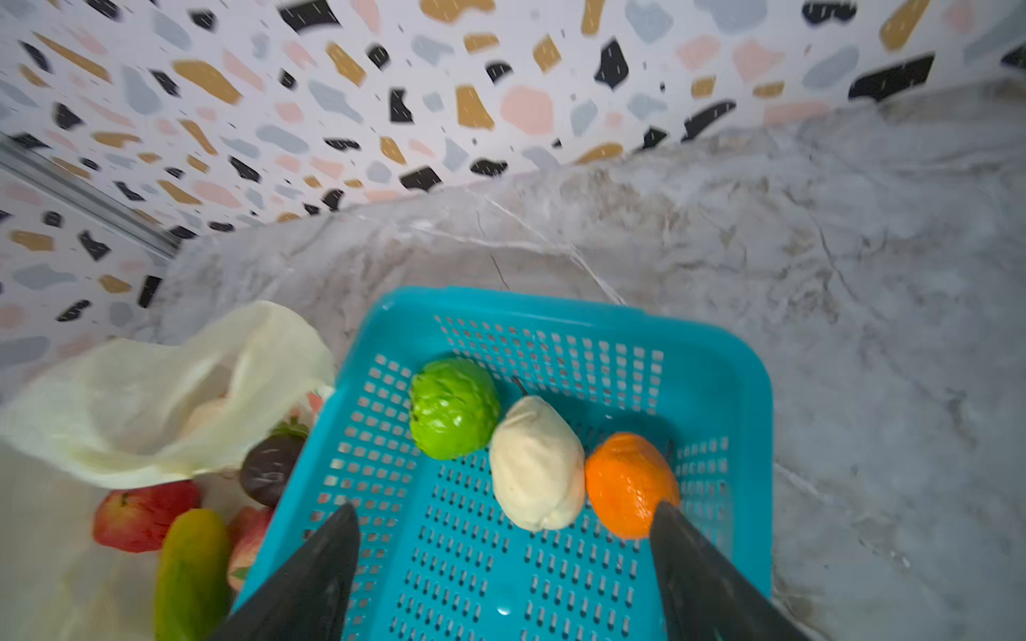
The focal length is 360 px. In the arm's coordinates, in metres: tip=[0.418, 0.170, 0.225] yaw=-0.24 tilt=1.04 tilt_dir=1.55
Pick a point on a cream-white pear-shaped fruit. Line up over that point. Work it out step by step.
Cream-white pear-shaped fruit: pixel (536, 455)
Spot straight below the gripper: (596, 533)
Error right in the image: about -0.025 m
Error up in the image: about 0.040 m
Image right, in the arm's axes = (cos(yaw), sin(yaw)) = (cos(-0.24), sin(-0.24)) = (0.971, -0.238)
Image up, in the arm's axes = (-sin(yaw), cos(yaw)) = (0.238, 0.971)
Move = error right * image right + error up * image up = -0.025 * (0.971, -0.238) + 0.040 * (0.238, 0.971) = (-0.015, 0.045) m
New position = tip + move = (0.418, 0.170) + (-0.015, 0.045) = (0.403, 0.215) m
Length of the move = sqrt((-0.015)^2 + 0.045^2) = 0.047 m
Lined up already (within 0.02 m)? 0.047 >= 0.02, so no
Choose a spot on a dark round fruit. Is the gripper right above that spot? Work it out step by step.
Dark round fruit: pixel (269, 463)
Spot straight below the gripper: (596, 533)
Error right in the image: about -0.268 m
Error up in the image: about 0.052 m
Image right, in the arm's axes = (cos(yaw), sin(yaw)) = (cos(-0.24), sin(-0.24)) = (0.971, -0.238)
Image up, in the arm's axes = (-sin(yaw), cos(yaw)) = (0.238, 0.971)
Move = error right * image right + error up * image up = -0.268 * (0.971, -0.238) + 0.052 * (0.238, 0.971) = (-0.248, 0.114) m
New position = tip + move = (0.418, 0.170) + (-0.248, 0.114) = (0.170, 0.284) m
Length of the move = sqrt((-0.248)^2 + 0.114^2) = 0.273 m
Lined up (within 0.02 m)? 0.273 >= 0.02, so no
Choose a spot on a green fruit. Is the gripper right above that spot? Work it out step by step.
Green fruit: pixel (454, 415)
Spot straight below the gripper: (596, 533)
Error right in the image: about -0.085 m
Error up in the image: about 0.071 m
Image right, in the arm's axes = (cos(yaw), sin(yaw)) = (cos(-0.24), sin(-0.24)) = (0.971, -0.238)
Image up, in the arm's axes = (-sin(yaw), cos(yaw)) = (0.238, 0.971)
Move = error right * image right + error up * image up = -0.085 * (0.971, -0.238) + 0.071 * (0.238, 0.971) = (-0.066, 0.089) m
New position = tip + move = (0.418, 0.170) + (-0.066, 0.089) = (0.352, 0.259) m
Length of the move = sqrt((-0.066)^2 + 0.089^2) = 0.111 m
Lined up (within 0.02 m)? 0.111 >= 0.02, so no
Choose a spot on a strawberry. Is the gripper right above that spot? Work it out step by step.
Strawberry: pixel (133, 517)
Spot straight below the gripper: (596, 533)
Error right in the image: about -0.412 m
Error up in the image: about 0.016 m
Image right, in the arm's axes = (cos(yaw), sin(yaw)) = (cos(-0.24), sin(-0.24)) = (0.971, -0.238)
Image up, in the arm's axes = (-sin(yaw), cos(yaw)) = (0.238, 0.971)
Move = error right * image right + error up * image up = -0.412 * (0.971, -0.238) + 0.016 * (0.238, 0.971) = (-0.396, 0.114) m
New position = tip + move = (0.418, 0.170) + (-0.396, 0.114) = (0.022, 0.284) m
Length of the move = sqrt((-0.396)^2 + 0.114^2) = 0.412 m
Lined up (within 0.02 m)? 0.412 >= 0.02, so no
